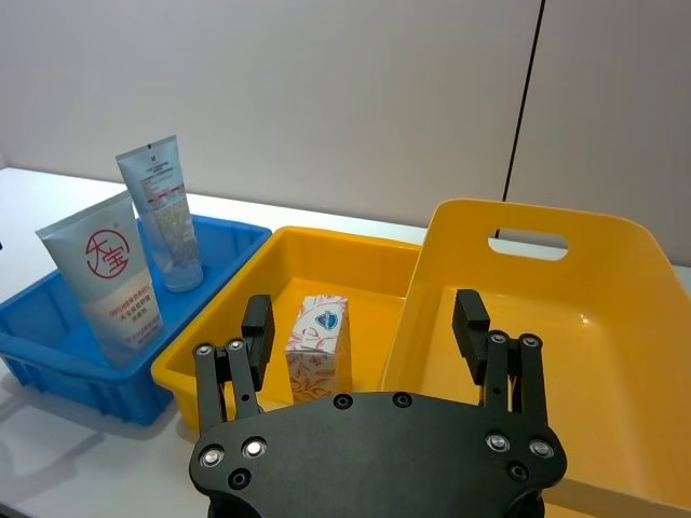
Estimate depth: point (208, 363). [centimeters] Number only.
15.0
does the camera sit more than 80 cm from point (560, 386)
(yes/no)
No.
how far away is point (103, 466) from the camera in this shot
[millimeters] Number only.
298
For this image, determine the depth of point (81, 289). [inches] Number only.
11.5
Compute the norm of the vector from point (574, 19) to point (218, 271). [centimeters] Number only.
43.3
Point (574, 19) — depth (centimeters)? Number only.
38.7
